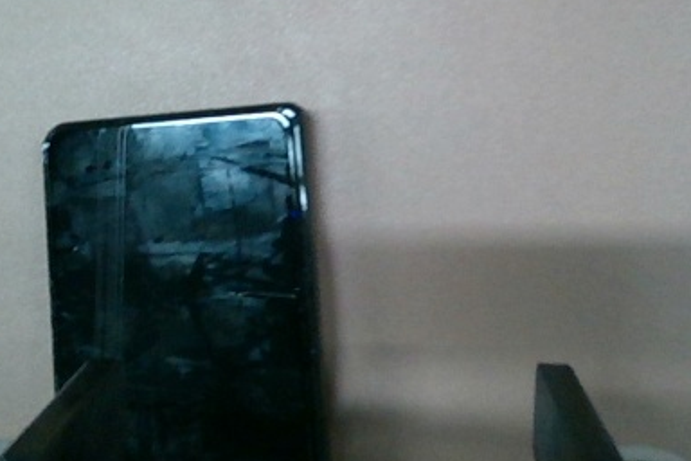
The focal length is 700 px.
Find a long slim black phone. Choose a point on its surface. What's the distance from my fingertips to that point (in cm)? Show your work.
Where the fingertips would meet: pixel (336, 380), depth ≈ 16.4 cm
Long slim black phone: pixel (184, 278), depth ≈ 18.6 cm
Forward = object depth - fingertip depth = 18.6 - 16.4 = 2.2 cm
Right of the fingertips ≈ -4.2 cm
Down from the fingertips ≈ -1.9 cm
Total distance = √(forward² + right² + down²) = √(2.2² + (-4.2)² + (-1.9)²) = 5.1 cm
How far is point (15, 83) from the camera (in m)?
0.205
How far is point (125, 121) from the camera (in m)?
0.192
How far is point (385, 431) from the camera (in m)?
0.192
